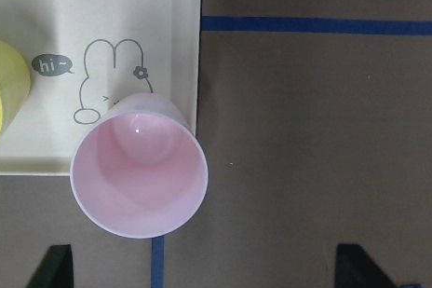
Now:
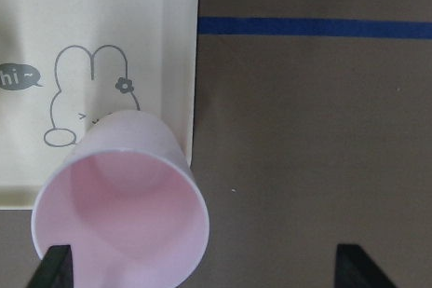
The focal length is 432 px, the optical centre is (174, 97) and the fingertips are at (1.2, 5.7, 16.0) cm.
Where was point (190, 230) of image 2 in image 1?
[193, 184]
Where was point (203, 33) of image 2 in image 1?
[205, 29]
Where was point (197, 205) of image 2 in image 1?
[198, 162]
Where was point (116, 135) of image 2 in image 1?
[135, 107]
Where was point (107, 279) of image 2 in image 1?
[127, 221]
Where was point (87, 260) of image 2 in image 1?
[111, 208]
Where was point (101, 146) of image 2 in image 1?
[124, 113]
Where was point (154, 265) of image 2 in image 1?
[163, 212]
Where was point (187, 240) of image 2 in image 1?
[190, 191]
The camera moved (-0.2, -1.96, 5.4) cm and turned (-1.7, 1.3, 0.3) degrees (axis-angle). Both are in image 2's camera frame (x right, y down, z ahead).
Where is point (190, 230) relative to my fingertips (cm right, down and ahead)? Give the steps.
In image 1: (193, 184)
Lens distortion: small
Without the rotation = (193, 184) rotated by (1.7, -1.3, -0.3) degrees = (184, 171)
Disparity in y = 171 - 230 = -59 px
Pixels from centre = 171 - 97 = 74 px
Depth = (focal length · move down - pixels from centre · move ahead) / disparity = (432 · (-1.96) - 74 · 5.4) / (-59) = (-846.72 - 399.6) / (-59) = -1246.32 / (-59) = 21.1 cm
Right of the camera = (x - centre x) · depth / focal length = (190 - 174) · 21.1 / 432 = 0.8 cm
Down from the camera = (y - centre y) · depth / focal length = (230 - 97) · 21.1 / 432 = 6.5 cm
Offset = (right, down, depth) - fingertips = (0.8, 6.5, 21.1) - (1.2, 5.7, 16.0) = (-0.4, 0.8, 5.1) cm
Between the fingers? no
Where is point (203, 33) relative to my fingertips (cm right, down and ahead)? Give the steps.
In image 1: (205, 29)
Lens distortion: small
Without the rotation = (205, 29) rotated by (1.7, -1.3, -0.3) degrees = (195, 16)
Disparity in y = 16 - 33 = -17 px
Pixels from centre = 16 - 97 = -81 px
Depth = (focal length · move down - pixels from centre · move ahead) / disparity = (432 · (-1.96) - (-81) · 5.4) / (-17) = (-846.72 - (-437.4)) / (-17) = -409.32 / (-17) = 24.1 cm
Right of the camera = (x - centre x) · depth / focal length = (203 - 174) · 24.1 / 432 = 1.6 cm
Down from the camera = (y - centre y) · depth / focal length = (33 - 97) · 24.1 / 432 = -3.6 cm
Offset = (right, down, depth) - fingertips = (1.6, -3.6, 24.1) - (1.2, 5.7, 16.0) = (0.4, -9.3, 8.1) cm
Between the fingers? no
